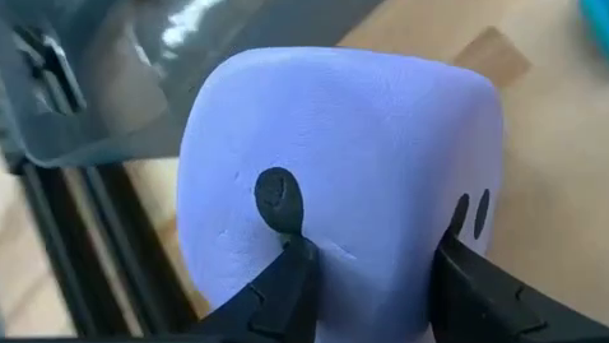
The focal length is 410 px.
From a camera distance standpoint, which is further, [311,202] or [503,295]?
[311,202]

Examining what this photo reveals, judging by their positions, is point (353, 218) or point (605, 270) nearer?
point (353, 218)

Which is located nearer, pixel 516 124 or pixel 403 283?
pixel 403 283

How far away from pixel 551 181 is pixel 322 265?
3.94 inches

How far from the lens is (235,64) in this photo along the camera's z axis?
9.9 centimetres

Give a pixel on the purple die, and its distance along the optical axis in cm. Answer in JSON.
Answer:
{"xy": [344, 199], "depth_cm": 8.6}

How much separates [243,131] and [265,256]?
29mm

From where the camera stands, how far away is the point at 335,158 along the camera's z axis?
87 mm

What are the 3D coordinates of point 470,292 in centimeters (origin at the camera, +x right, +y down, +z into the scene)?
(3.0, 2.2, 7.2)

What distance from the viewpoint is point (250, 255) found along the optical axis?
3.85 inches

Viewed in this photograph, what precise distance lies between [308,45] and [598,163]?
125 millimetres

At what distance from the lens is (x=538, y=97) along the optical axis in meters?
0.144

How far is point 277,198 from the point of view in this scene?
0.306 ft

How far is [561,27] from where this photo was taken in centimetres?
14.1

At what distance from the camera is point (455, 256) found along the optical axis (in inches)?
3.39

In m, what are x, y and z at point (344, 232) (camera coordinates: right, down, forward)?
(0.009, 0.013, 0.086)

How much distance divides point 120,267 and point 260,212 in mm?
161

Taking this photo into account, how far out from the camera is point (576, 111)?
137mm
